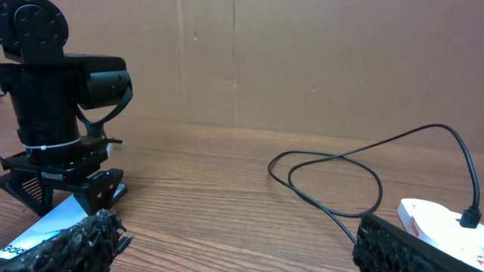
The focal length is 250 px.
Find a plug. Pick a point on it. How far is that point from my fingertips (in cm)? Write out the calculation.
Where the fingertips would meet: at (239, 225), depth: about 9.5 cm
Plug: at (471, 214), depth: about 28.1 cm
Forward = object depth - fingertip depth = 28.1 - 9.5 = 18.6 cm
Right of the fingertips: about 26.7 cm
Down from the fingertips: about 5.8 cm
Distance = sqrt(forward^2 + right^2 + down^2) = sqrt(18.6^2 + 26.7^2 + 5.8^2) = 33.1 cm
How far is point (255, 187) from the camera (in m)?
0.420
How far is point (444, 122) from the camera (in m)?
0.538
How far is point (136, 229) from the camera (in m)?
0.333
